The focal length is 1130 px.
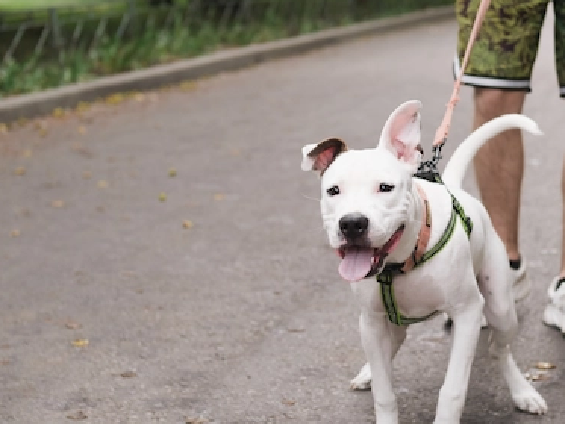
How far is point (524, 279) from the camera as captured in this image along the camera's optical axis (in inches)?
165

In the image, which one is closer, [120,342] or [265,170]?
[120,342]

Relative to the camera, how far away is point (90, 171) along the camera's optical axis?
7.67 meters

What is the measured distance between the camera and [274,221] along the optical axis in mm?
6052

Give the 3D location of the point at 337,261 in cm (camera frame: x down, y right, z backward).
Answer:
(23, 25, -520)

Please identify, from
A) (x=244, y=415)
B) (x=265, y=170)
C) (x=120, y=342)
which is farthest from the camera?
(x=265, y=170)

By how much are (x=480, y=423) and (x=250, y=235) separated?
2.60 metres

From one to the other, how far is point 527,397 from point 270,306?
1436 mm

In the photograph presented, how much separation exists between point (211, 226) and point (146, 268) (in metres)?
0.84

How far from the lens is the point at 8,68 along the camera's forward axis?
36.0 feet

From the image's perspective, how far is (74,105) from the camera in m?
11.0

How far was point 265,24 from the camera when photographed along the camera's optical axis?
57.6 ft

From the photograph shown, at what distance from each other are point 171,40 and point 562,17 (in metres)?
10.8

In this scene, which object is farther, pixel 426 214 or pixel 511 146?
pixel 511 146

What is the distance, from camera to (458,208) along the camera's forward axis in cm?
298

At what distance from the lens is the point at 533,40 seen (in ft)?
13.5

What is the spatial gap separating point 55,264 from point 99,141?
3742 millimetres

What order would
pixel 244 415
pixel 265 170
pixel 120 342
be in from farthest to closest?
pixel 265 170 > pixel 120 342 > pixel 244 415

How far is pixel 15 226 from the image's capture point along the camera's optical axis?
618 centimetres

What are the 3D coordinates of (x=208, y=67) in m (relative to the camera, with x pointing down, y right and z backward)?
(-1.74, -0.89, -13.58)

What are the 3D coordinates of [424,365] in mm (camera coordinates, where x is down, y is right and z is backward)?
(525, 486, -3831)

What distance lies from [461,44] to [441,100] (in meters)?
6.75

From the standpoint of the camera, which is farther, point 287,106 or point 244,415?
point 287,106
